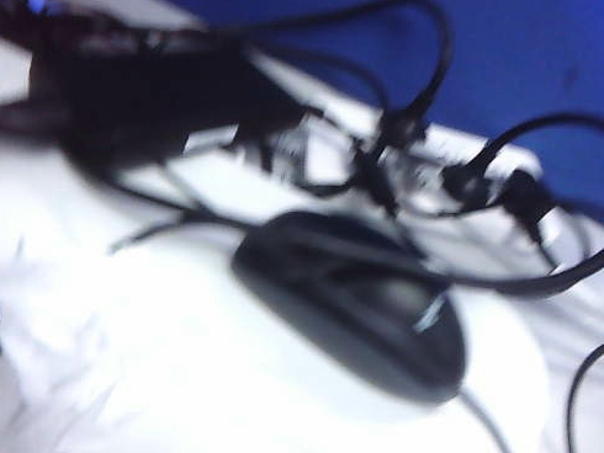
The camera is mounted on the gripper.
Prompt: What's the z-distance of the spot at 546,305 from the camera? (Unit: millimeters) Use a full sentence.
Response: Along the camera's viewing axis, the spot at 546,305 is 360 millimeters out.

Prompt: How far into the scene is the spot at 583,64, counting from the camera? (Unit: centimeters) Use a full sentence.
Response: The spot at 583,64 lies at roughly 38.8 centimeters from the camera.

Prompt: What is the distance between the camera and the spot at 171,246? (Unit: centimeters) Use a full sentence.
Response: The spot at 171,246 sits 23.9 centimeters from the camera.

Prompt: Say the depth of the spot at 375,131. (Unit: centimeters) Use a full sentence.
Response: Relative to the camera, the spot at 375,131 sits at a depth of 39.6 centimeters.

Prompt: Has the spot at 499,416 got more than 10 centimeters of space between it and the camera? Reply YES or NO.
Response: YES

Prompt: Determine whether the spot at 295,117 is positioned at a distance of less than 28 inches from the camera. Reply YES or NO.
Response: YES

